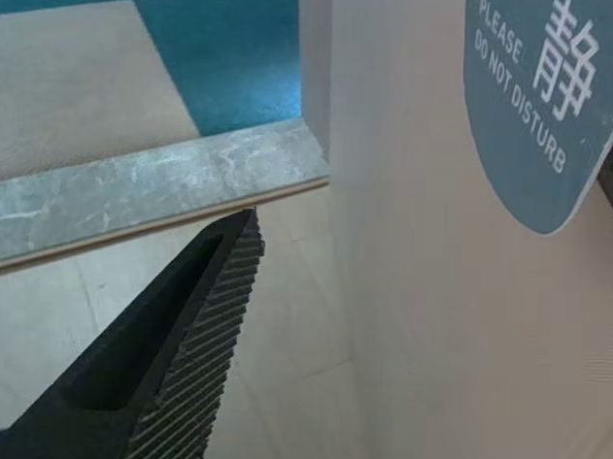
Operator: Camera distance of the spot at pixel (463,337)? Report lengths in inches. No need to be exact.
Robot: 17 inches from the camera.
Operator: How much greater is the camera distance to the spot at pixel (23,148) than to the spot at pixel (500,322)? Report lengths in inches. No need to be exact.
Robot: Around 51 inches, I think.
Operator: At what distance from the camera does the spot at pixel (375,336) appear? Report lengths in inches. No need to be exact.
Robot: 34 inches or so.
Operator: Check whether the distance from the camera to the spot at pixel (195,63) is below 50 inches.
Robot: No.
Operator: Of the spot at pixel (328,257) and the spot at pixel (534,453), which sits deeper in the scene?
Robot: The spot at pixel (328,257), I'd say.
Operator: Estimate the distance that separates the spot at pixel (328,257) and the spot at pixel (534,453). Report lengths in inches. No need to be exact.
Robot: About 40 inches.
